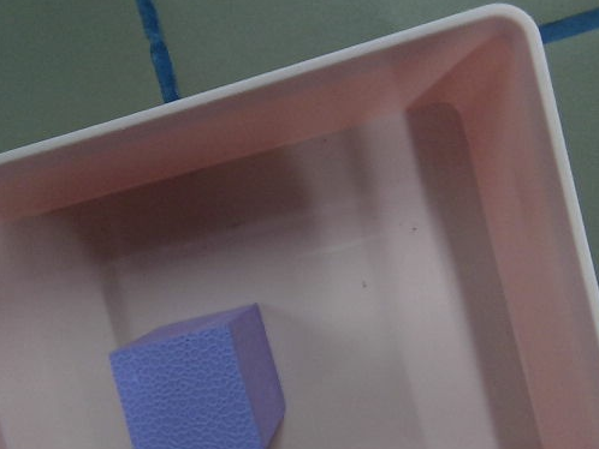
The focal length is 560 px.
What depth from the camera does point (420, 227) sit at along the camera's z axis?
0.299 meters

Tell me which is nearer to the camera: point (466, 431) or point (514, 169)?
point (514, 169)

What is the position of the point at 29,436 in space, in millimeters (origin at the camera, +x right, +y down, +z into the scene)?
(-163, 128, 327)

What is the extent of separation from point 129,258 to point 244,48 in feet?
0.446

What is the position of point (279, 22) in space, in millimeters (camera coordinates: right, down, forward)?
(-11, -111, 309)

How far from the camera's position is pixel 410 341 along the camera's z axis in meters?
0.300

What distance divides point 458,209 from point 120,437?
23.2cm

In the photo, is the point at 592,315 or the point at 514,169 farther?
the point at 514,169

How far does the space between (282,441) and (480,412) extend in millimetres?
109

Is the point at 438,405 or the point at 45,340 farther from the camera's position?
the point at 45,340

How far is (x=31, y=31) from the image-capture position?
32.6 cm

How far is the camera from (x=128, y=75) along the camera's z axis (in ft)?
1.046

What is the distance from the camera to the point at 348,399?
30.4 centimetres

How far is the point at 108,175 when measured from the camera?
0.279m

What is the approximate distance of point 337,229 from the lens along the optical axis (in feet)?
0.997

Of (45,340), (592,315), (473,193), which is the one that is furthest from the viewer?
(45,340)

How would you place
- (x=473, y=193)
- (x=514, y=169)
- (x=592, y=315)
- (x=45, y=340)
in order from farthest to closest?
(x=45, y=340)
(x=473, y=193)
(x=514, y=169)
(x=592, y=315)

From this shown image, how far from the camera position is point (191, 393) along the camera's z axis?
25.0 cm

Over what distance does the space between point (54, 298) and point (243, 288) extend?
114 millimetres

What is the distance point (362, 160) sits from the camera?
0.302 metres

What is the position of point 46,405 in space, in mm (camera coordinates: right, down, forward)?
(-151, 108, 325)

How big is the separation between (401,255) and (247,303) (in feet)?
0.292

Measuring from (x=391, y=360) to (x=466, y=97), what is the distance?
0.466ft
